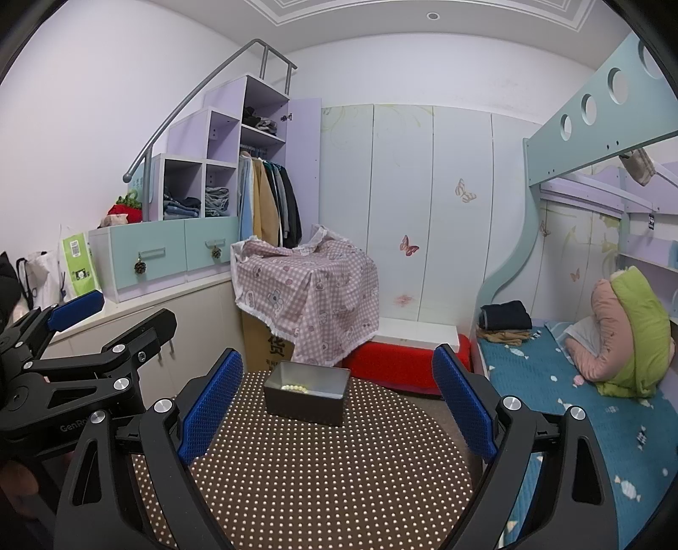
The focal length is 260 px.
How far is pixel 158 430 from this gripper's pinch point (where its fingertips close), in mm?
91

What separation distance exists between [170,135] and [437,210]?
1.69 meters

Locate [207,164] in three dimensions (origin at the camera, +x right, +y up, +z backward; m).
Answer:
(-0.625, 0.581, -1.100)

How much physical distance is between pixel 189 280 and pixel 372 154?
4.386 feet

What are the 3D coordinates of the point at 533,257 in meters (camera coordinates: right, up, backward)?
(1.269, 0.158, -1.311)

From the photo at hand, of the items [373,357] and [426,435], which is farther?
[373,357]

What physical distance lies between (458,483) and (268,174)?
1.64 m

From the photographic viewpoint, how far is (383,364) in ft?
4.83

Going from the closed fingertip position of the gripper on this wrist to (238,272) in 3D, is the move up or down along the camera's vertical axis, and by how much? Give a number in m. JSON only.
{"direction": "up", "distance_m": 0.081}

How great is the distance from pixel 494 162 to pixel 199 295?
1808 millimetres

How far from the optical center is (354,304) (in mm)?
1373

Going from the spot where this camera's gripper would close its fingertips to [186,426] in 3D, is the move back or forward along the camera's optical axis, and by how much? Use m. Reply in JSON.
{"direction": "back", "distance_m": 0.066}

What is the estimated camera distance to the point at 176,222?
977 mm

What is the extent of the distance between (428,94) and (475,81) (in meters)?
0.37

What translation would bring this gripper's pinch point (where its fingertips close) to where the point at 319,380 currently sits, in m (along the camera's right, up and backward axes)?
(-0.030, -0.162, -0.371)

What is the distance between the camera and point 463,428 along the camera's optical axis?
7.7cm

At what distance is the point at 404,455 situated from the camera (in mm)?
340

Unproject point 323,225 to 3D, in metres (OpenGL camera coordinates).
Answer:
(-0.069, 0.390, -1.799)

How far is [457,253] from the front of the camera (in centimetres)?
152.2

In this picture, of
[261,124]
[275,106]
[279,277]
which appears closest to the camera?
[279,277]

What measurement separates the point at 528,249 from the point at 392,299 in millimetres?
987

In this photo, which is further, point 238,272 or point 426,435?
point 238,272

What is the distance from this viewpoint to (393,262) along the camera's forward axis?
169.1cm

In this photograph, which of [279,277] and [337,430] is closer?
[337,430]

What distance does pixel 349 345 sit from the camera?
1393 mm

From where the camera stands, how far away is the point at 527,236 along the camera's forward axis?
1290mm

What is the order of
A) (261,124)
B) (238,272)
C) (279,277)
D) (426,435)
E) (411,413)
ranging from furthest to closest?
(261,124)
(238,272)
(279,277)
(411,413)
(426,435)
